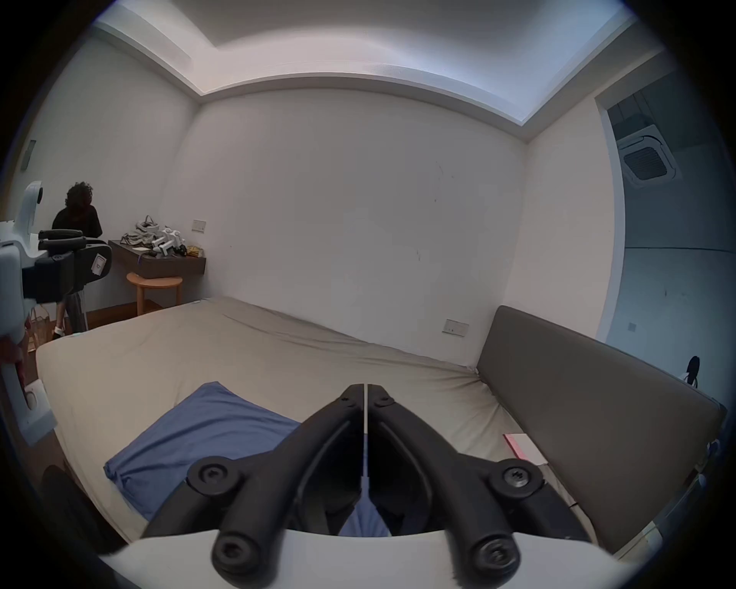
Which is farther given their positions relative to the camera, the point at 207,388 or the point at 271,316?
the point at 271,316

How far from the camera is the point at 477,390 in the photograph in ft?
3.51

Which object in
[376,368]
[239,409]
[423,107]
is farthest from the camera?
[423,107]

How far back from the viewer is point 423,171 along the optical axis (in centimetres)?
129.3

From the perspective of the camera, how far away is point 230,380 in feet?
2.14

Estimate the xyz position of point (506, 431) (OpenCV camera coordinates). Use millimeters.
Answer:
(616, 607, 714)

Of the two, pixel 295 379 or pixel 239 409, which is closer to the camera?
pixel 239 409

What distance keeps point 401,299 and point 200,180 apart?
2.02 m

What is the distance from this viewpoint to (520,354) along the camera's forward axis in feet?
3.11

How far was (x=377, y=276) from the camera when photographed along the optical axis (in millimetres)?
1401

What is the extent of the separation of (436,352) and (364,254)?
2.713 feet

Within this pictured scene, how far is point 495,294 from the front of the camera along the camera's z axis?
135.3 cm

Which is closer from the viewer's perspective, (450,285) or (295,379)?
(295,379)

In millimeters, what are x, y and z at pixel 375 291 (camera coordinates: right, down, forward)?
(50, -21, 1413)

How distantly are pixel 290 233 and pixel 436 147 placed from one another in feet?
3.95

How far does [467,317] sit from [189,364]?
157.1 cm

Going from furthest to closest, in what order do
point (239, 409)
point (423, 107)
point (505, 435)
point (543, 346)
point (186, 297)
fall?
point (186, 297)
point (423, 107)
point (543, 346)
point (505, 435)
point (239, 409)

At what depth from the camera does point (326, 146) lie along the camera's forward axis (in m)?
1.31

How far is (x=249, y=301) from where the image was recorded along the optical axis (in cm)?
148.8

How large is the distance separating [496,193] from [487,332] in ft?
3.26

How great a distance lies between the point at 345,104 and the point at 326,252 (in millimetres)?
1200

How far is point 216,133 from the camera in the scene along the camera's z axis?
1.32m

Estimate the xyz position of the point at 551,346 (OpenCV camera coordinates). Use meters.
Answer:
(0.827, 0.235, 0.738)
